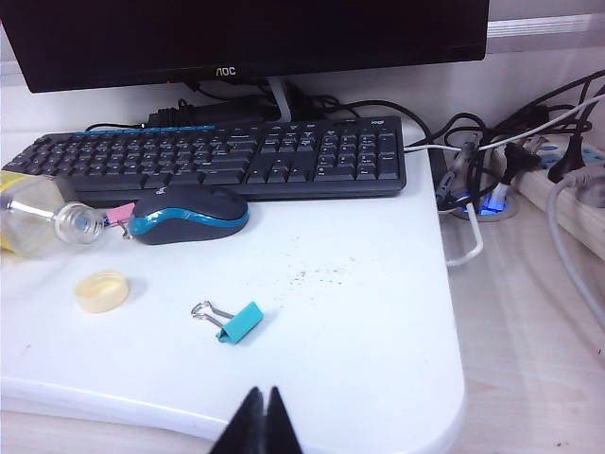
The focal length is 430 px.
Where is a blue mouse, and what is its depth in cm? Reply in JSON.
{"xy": [175, 213], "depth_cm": 33.6}
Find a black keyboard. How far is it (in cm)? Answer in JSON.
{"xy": [324, 158], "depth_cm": 41.0}
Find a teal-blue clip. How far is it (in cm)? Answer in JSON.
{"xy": [247, 319], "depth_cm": 25.0}
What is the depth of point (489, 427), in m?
0.250
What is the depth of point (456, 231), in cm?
42.7
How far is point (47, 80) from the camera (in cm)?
53.3
